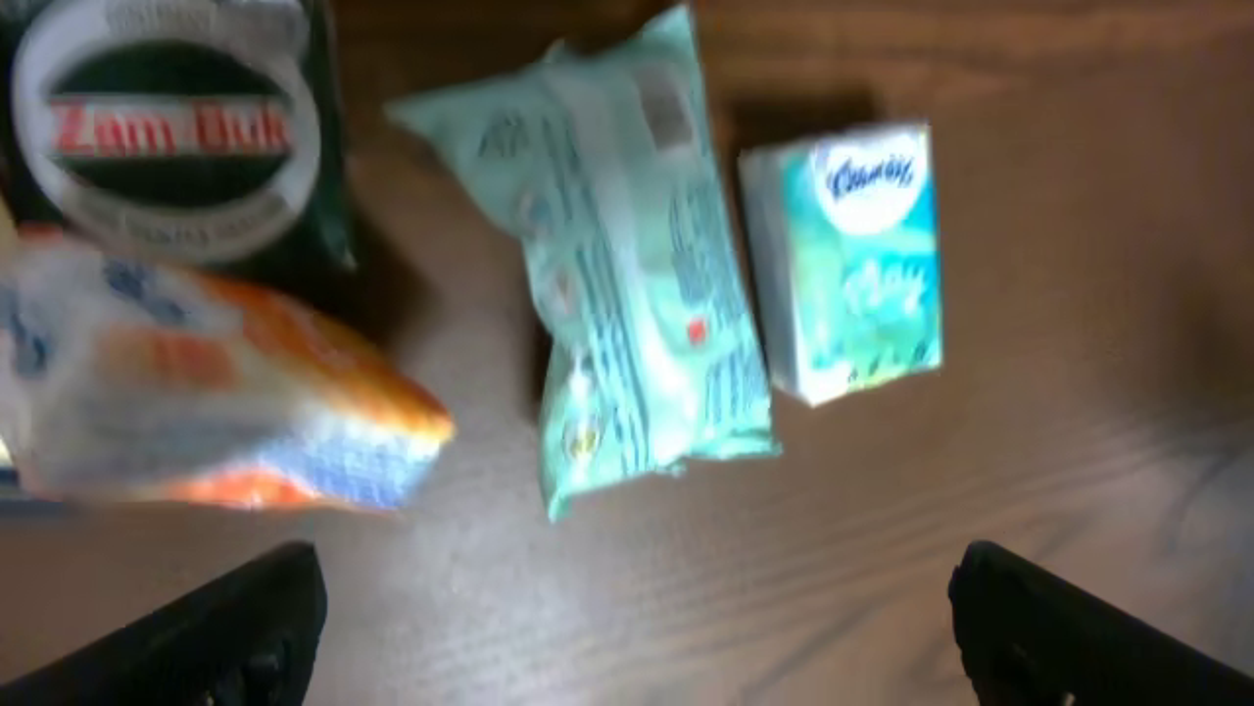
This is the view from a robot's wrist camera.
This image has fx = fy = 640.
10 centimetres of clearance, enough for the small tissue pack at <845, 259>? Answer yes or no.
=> Yes
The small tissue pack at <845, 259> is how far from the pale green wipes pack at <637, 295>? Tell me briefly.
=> The distance is about 6.3 centimetres.
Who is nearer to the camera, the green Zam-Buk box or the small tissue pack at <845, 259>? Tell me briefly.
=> That's the green Zam-Buk box.
